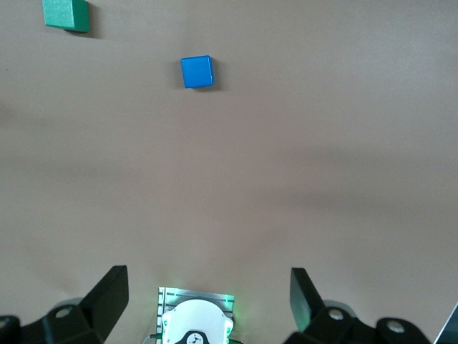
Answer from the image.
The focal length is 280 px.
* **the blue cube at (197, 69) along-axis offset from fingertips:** 13.3 inches
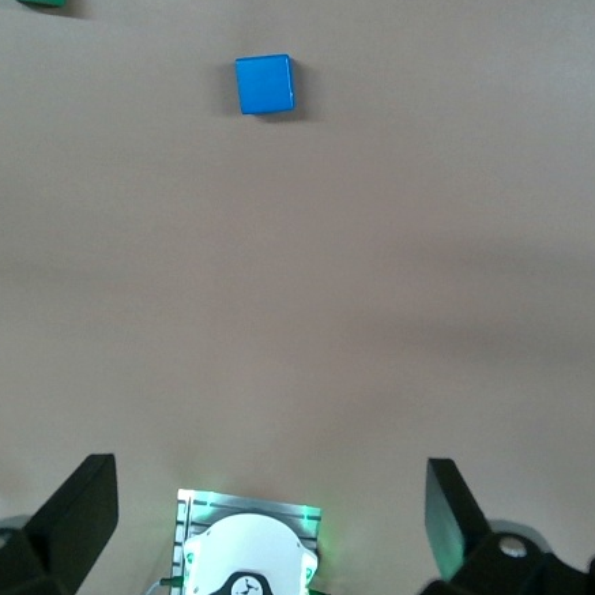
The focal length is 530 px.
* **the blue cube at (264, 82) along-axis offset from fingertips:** 13.7 inches
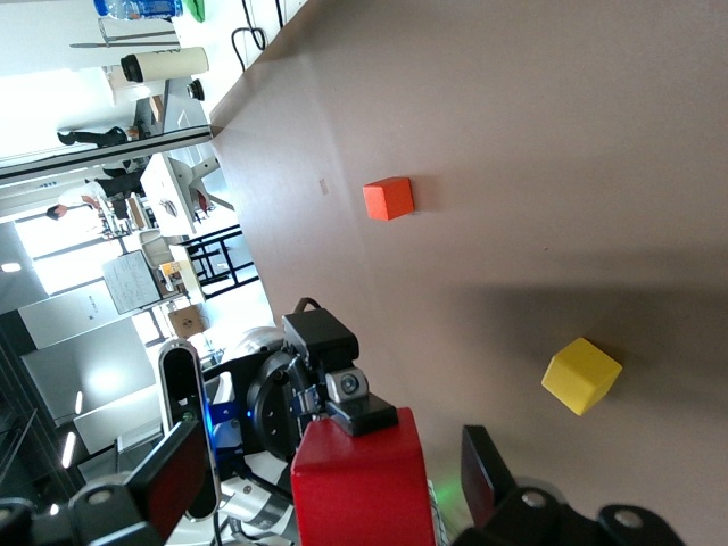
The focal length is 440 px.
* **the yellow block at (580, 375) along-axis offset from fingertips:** 10.3 inches
